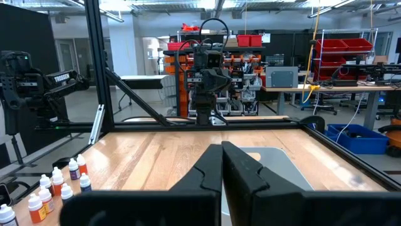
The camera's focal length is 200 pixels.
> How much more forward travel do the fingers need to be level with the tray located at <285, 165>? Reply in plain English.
Depth-wise, along the approach, the tray located at <285, 165> lies in front of the fingers by 21.0 centimetres.
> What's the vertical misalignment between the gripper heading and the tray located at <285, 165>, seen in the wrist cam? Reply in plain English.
In tool coordinates, the vertical delta from the gripper's pointing axis to the tray located at <285, 165> is 15.7 centimetres down.
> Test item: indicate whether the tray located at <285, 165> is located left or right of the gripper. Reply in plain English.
Compared with the jaws, the tray located at <285, 165> is off to the right.
